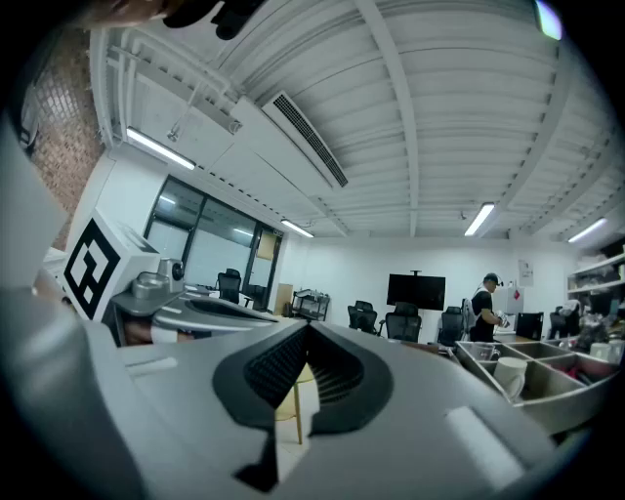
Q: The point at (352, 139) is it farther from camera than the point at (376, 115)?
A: Yes.
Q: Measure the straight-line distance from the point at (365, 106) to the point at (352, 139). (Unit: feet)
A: Roughly 1.7 feet.
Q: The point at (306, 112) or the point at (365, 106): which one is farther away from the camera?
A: Looks like the point at (306, 112).
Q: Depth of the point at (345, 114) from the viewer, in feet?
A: 5.0 feet, roughly.
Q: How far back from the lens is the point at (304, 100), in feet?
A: It's 4.8 feet away.
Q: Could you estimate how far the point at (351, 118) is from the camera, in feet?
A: Looks like 5.1 feet.
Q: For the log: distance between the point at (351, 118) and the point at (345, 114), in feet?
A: approx 0.3 feet
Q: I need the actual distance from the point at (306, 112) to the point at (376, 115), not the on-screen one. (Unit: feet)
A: 3.0 feet or so.
